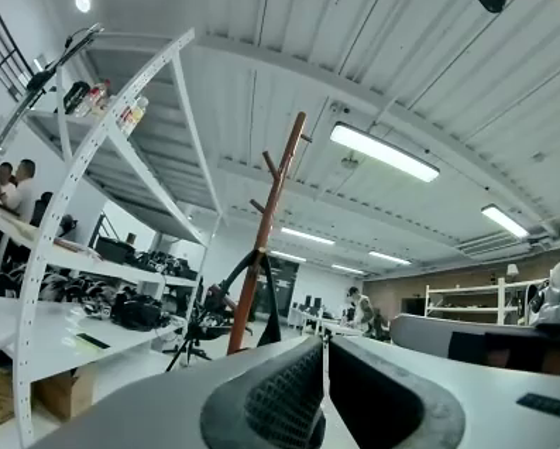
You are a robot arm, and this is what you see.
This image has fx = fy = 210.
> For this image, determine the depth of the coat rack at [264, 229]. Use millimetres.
Somewhere near 593 mm.
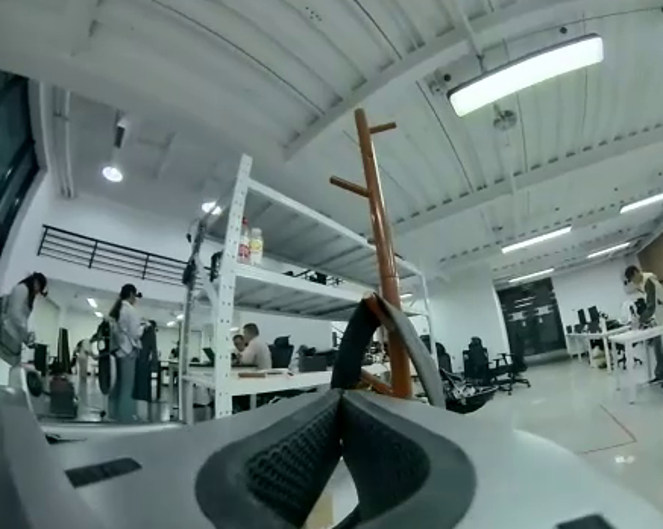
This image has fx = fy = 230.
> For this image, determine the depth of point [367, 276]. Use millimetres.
Somewhere near 2257 mm.
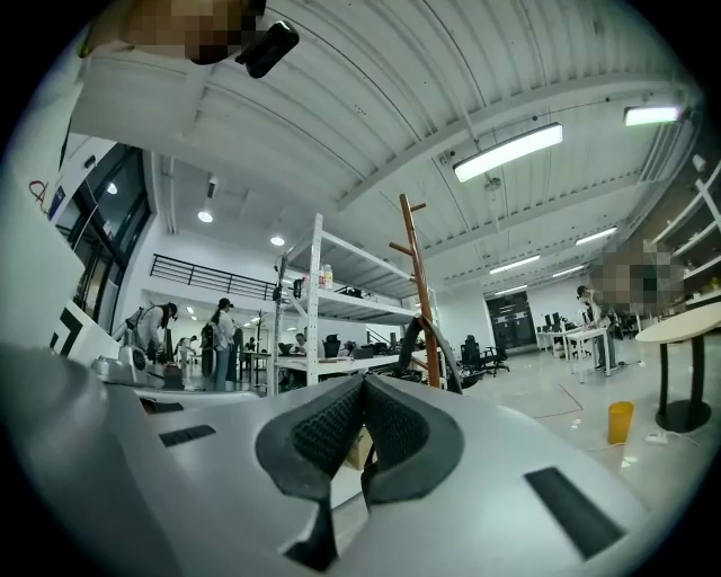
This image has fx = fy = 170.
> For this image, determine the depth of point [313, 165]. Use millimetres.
Somewhere near 1528 mm.
